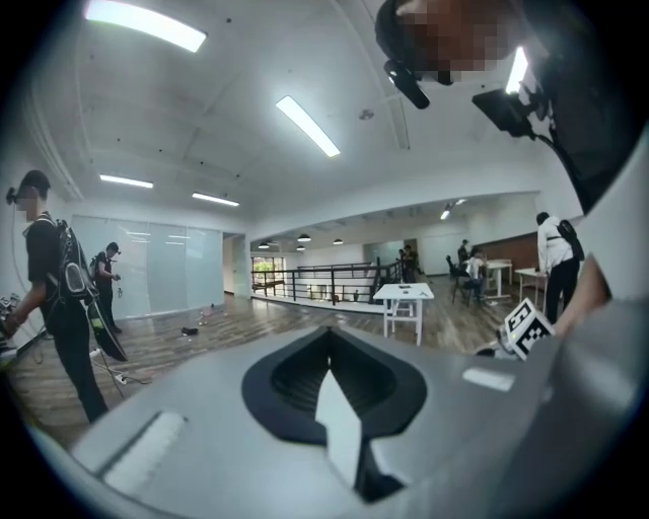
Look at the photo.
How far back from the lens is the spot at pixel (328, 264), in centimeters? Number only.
475.7
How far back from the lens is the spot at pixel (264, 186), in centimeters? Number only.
410.6
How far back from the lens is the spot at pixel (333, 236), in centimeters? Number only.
484.8
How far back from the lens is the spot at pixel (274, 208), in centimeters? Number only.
432.4
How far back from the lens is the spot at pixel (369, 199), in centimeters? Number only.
290.7
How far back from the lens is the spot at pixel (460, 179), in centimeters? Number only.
203.6
